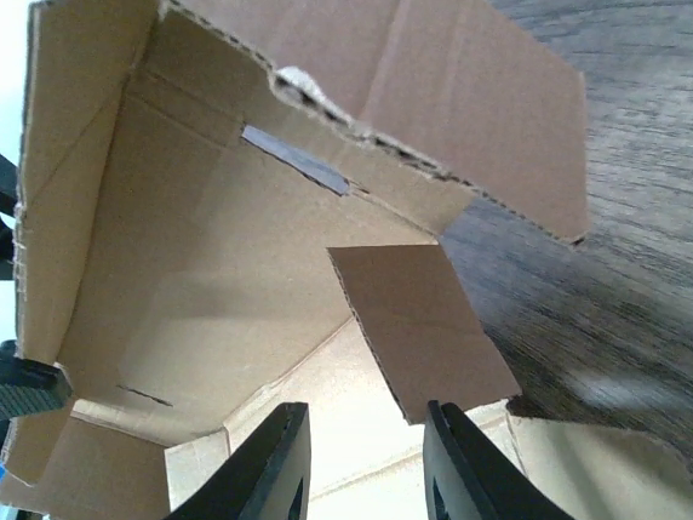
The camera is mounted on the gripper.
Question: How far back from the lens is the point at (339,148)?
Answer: 11.2 centimetres

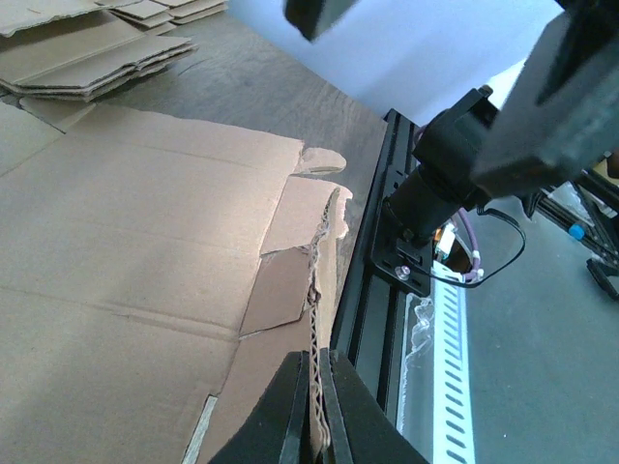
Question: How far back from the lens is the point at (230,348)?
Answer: 23.0 centimetres

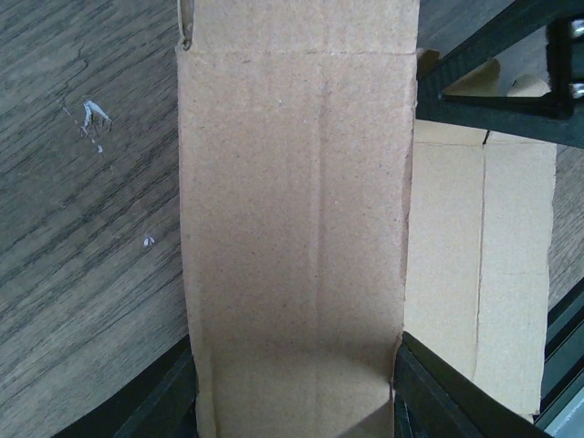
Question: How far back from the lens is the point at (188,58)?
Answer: 7.1 centimetres

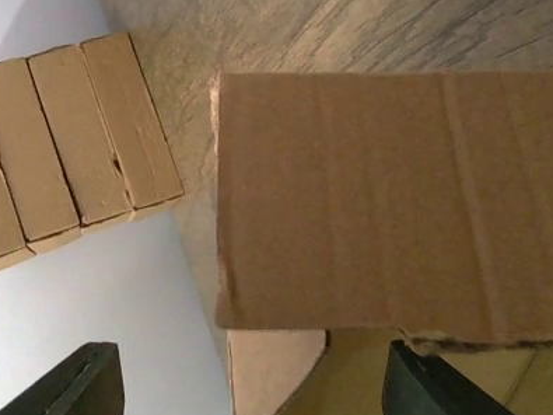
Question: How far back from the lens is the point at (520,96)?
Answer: 10.0 centimetres

